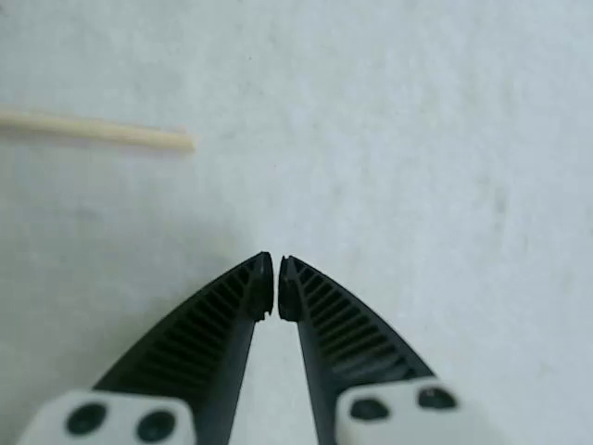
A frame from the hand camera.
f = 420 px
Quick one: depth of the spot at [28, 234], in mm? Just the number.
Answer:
141
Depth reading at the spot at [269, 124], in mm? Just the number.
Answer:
166
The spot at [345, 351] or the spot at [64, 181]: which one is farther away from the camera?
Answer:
spot at [64, 181]
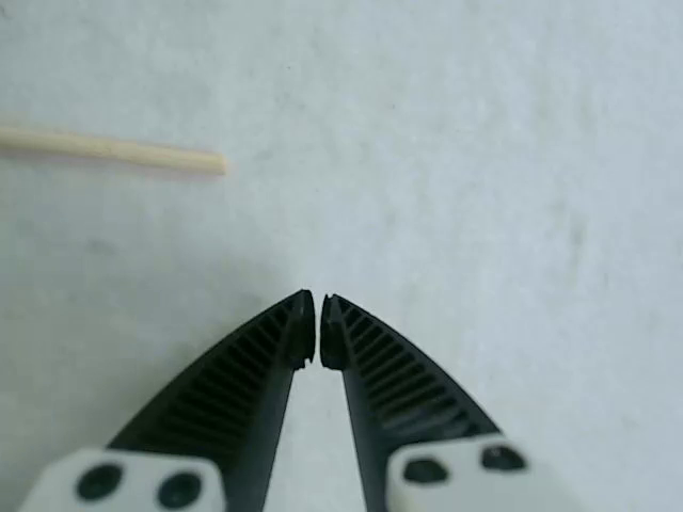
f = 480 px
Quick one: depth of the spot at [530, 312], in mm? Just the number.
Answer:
229
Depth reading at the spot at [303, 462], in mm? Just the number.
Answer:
191
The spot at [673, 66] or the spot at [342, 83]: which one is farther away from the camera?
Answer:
spot at [673, 66]
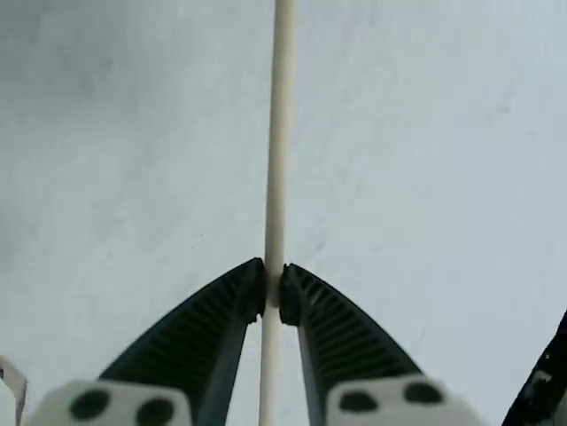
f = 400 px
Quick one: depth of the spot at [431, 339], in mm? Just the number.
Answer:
382
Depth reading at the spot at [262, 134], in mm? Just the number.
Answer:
237
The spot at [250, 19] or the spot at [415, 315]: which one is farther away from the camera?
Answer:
spot at [415, 315]
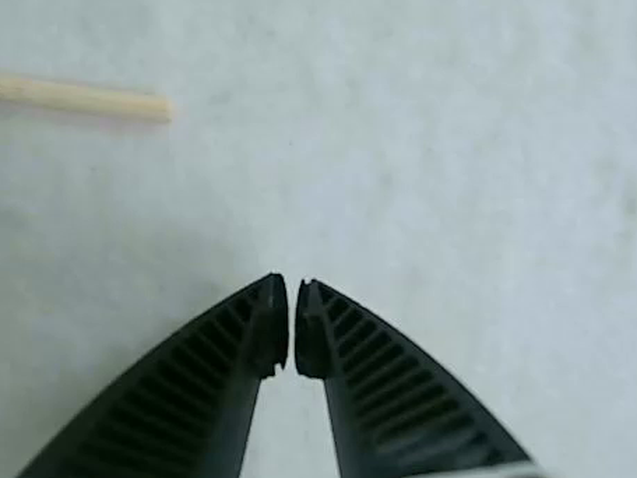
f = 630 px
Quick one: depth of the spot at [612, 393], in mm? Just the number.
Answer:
241
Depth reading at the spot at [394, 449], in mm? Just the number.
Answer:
89
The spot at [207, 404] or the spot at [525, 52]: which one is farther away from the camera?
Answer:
spot at [525, 52]
